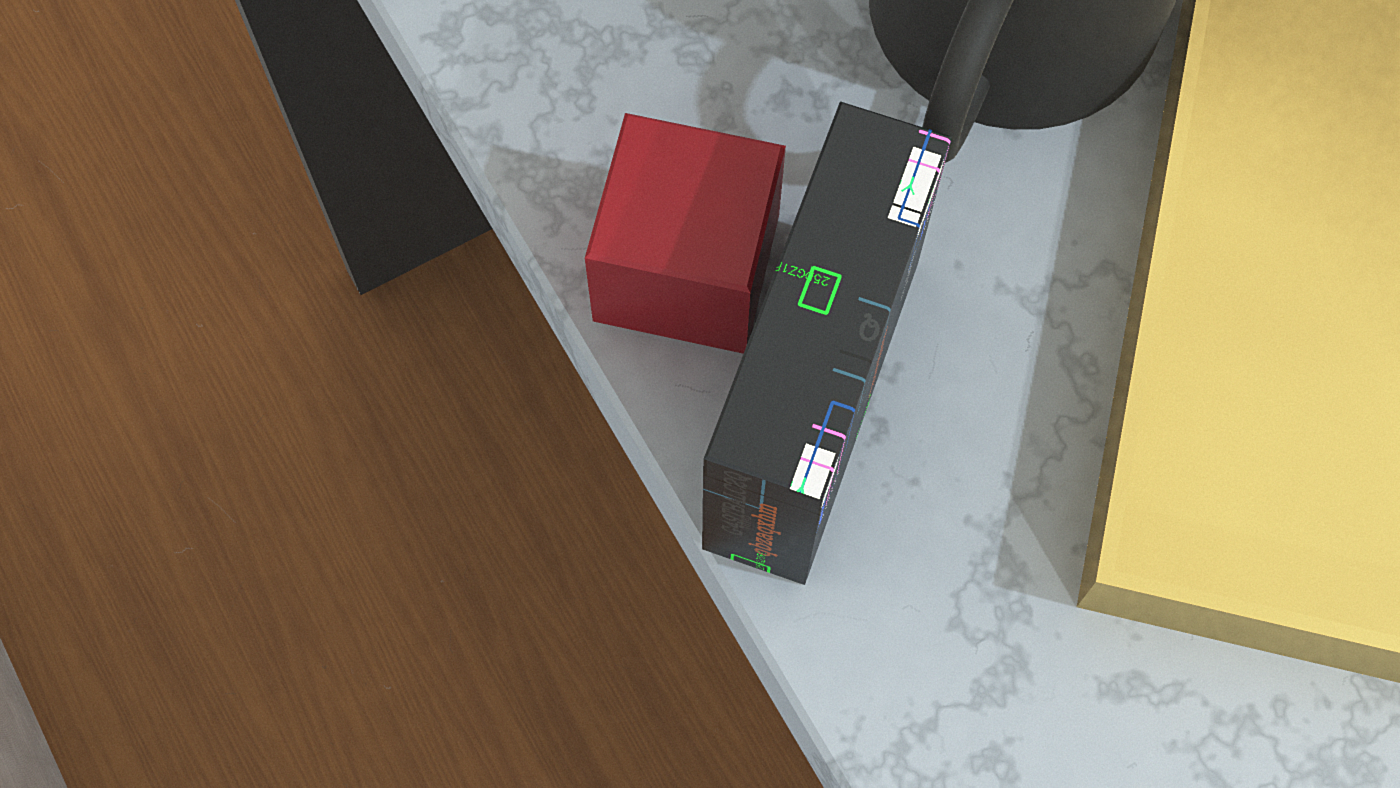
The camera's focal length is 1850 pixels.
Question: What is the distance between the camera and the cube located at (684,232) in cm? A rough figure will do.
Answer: 46

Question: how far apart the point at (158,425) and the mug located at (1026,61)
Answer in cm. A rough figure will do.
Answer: 84

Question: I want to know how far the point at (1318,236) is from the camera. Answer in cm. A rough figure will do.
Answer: 51

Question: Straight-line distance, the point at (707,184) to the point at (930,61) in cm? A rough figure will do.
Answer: 8

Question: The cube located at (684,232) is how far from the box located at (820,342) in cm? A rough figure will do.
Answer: 6

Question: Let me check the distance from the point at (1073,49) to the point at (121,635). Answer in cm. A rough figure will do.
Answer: 84

